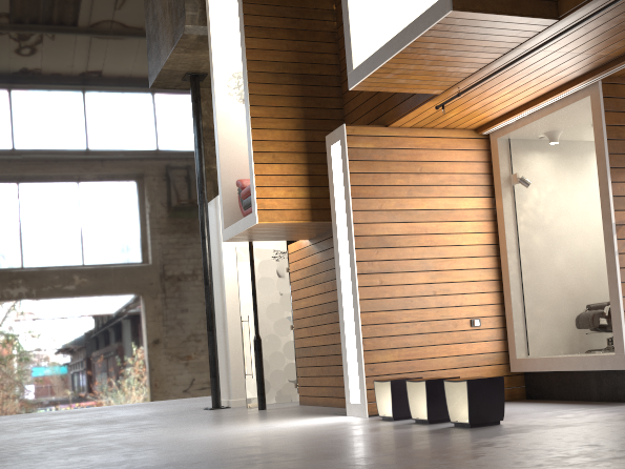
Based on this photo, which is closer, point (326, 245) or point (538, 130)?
point (538, 130)

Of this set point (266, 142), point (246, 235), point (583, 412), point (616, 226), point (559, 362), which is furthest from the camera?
point (246, 235)

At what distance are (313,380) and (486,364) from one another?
10.3 ft

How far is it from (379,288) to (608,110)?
9.64 ft

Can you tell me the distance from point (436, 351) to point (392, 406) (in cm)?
136

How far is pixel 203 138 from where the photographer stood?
47.6 feet

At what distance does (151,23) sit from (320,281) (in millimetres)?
5315

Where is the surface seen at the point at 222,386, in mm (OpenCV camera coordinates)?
(-1394, 2357, 14494)

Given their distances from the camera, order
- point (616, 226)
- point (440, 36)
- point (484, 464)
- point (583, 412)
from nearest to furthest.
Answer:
1. point (484, 464)
2. point (440, 36)
3. point (583, 412)
4. point (616, 226)

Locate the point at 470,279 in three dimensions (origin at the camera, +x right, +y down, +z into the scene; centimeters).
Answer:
(174, 49, 1014)

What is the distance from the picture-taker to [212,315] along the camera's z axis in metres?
14.1

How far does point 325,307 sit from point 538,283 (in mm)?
2972

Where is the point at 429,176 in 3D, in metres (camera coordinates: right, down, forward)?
(1.28, -0.64, 10.16)

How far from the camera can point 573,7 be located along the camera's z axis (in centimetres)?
686

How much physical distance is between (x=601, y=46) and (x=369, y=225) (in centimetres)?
315

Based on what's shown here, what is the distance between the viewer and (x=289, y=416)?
10.7 metres

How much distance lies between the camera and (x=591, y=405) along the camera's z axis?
337 inches

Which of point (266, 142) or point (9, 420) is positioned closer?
point (266, 142)

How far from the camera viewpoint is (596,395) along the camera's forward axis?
8959mm

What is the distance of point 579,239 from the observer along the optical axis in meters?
10.5

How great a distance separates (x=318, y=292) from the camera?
480 inches

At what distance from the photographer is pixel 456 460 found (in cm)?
539

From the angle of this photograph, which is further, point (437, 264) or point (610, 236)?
point (437, 264)
